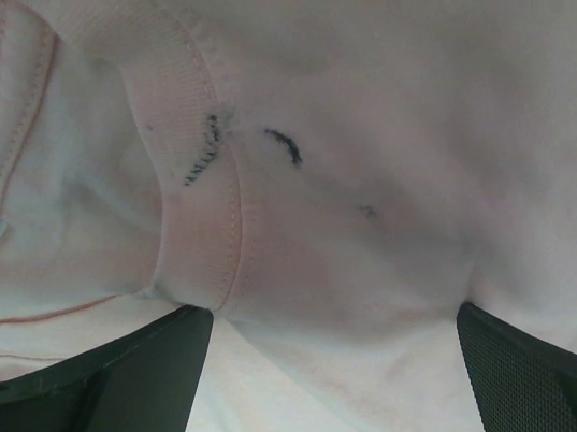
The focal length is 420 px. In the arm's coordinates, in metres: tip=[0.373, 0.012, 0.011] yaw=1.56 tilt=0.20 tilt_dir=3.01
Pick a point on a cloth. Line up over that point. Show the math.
Cloth: pixel (326, 172)
Spot straight below the gripper: (331, 310)
Offset right in the image ≈ -0.002 m
Offset up in the image ≈ 0.055 m
Image right, in the arm's axes = (cos(yaw), sin(yaw)) = (cos(1.56), sin(1.56)) = (0.011, 1.000)
Image up, in the arm's axes = (-sin(yaw), cos(yaw)) = (-1.000, 0.011)
Move = offset right · image right + offset up · image up = -0.002 · (0.011, 1.000) + 0.055 · (-1.000, 0.011) = (-0.055, -0.001) m
Goal = tip + move = (0.373, 0.012) + (-0.055, -0.001) = (0.318, 0.011) m
Distance to move = √((-0.055)² + (-0.001)²) = 0.055 m
Lined up before the move (within 0.02 m)? 0.055 ≥ 0.02, so no
